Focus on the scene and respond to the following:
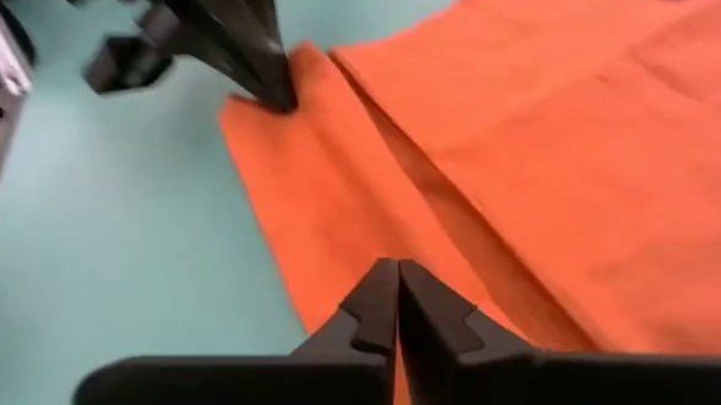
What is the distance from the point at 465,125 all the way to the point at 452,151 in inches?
0.82

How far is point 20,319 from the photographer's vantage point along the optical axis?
22.6 cm

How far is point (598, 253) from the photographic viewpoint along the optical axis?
0.537 feet

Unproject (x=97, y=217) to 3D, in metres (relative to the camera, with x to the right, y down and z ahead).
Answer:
(-0.177, 0.010, 0.263)

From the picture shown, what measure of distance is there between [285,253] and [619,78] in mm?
207

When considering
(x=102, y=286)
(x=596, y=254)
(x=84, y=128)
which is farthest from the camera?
(x=84, y=128)

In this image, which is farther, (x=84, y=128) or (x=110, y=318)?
(x=84, y=128)

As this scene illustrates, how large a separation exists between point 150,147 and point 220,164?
0.07 meters

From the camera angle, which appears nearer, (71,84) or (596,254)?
(596,254)

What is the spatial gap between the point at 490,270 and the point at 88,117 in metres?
0.36

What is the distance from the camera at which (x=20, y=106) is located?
394 mm

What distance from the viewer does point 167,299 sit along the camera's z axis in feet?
0.68

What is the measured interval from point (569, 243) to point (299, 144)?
15.9 centimetres

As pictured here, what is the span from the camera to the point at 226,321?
193mm

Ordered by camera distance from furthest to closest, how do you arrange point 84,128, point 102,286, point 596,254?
point 84,128, point 102,286, point 596,254

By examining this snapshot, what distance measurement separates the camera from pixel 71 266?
24.1 cm

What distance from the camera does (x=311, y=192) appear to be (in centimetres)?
22.3

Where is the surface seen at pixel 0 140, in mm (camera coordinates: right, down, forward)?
(-334, -57, 362)

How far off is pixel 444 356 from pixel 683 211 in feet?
0.52

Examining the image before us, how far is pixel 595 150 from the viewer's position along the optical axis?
0.641 feet

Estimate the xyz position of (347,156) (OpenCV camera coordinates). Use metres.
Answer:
(-0.007, -0.026, 0.224)

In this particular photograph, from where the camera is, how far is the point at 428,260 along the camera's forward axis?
174 millimetres

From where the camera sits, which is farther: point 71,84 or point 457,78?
point 71,84
